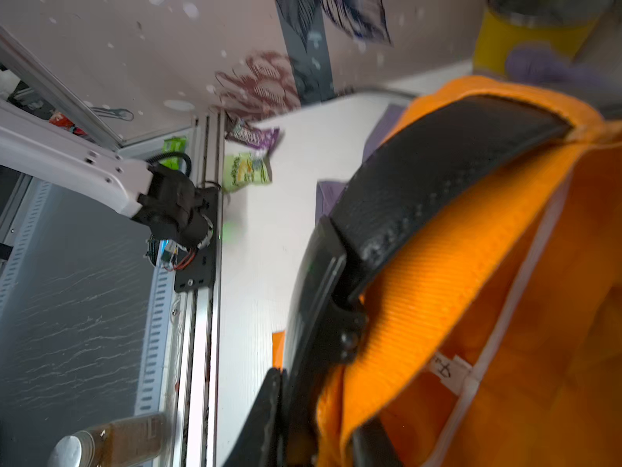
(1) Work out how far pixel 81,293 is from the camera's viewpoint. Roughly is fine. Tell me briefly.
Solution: About 20 inches from the camera.
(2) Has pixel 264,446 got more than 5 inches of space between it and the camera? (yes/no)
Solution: No.
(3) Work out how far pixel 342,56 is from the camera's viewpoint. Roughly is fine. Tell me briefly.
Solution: I'd estimate 23 inches.
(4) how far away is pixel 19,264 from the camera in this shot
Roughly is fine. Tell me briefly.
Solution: It's 22 inches away.
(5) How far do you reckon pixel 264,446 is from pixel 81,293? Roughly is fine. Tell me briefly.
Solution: Looks like 24 inches.
